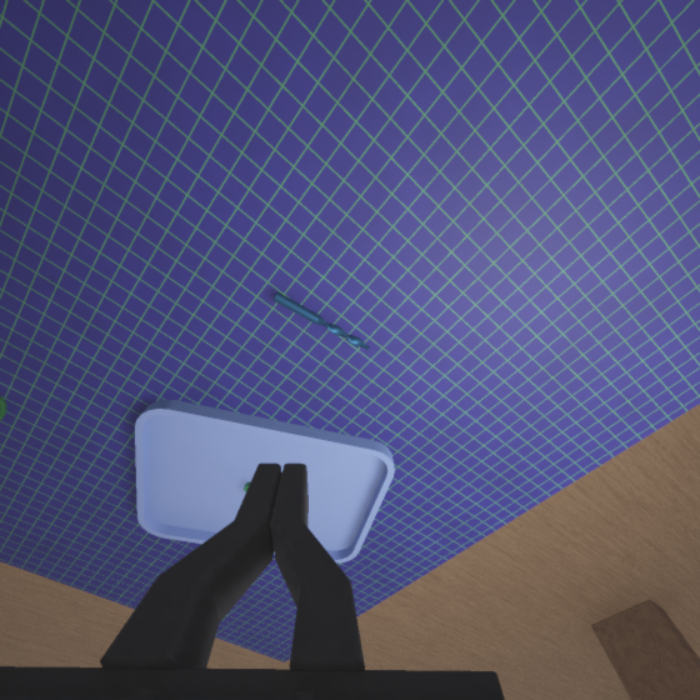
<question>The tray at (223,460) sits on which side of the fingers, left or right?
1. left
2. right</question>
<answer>1. left</answer>
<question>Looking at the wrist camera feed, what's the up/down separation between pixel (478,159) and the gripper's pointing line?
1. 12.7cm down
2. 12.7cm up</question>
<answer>2. 12.7cm up</answer>
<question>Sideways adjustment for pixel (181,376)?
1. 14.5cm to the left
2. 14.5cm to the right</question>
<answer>1. 14.5cm to the left</answer>
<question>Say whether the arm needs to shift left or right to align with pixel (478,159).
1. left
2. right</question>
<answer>2. right</answer>
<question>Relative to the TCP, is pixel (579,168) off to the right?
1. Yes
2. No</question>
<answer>1. Yes</answer>
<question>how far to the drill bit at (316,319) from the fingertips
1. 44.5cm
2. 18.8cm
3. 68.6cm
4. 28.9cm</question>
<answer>2. 18.8cm</answer>
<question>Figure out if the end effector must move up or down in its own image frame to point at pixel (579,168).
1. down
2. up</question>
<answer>2. up</answer>
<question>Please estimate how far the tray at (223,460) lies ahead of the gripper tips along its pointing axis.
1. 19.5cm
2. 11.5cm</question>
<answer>1. 19.5cm</answer>
